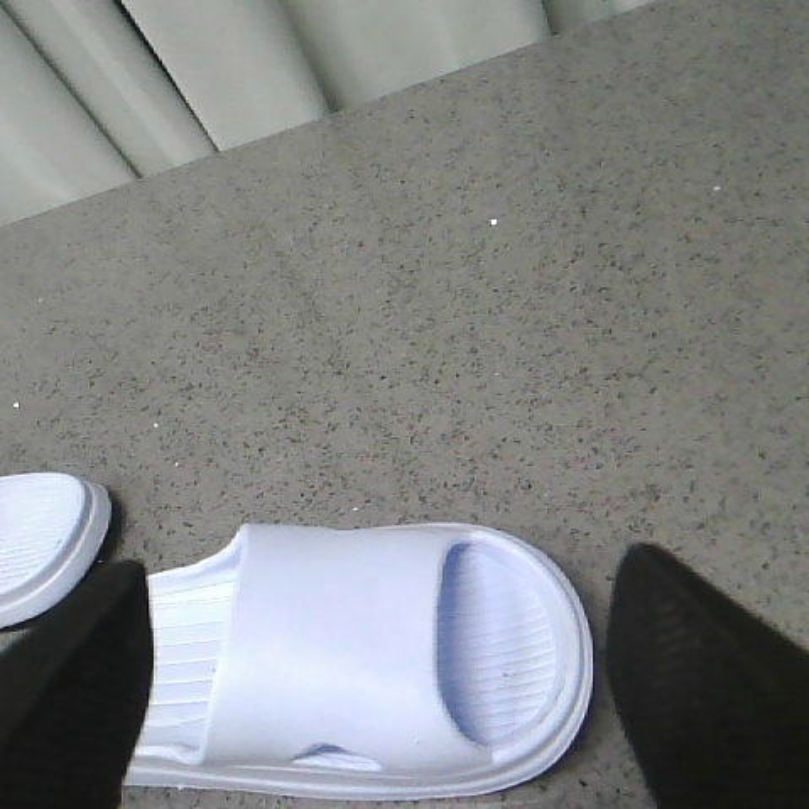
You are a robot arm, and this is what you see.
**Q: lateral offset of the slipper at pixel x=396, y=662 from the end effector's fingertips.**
Right: 5 mm

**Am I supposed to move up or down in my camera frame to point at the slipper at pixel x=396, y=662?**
Down

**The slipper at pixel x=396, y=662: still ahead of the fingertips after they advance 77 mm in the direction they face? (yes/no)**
Yes

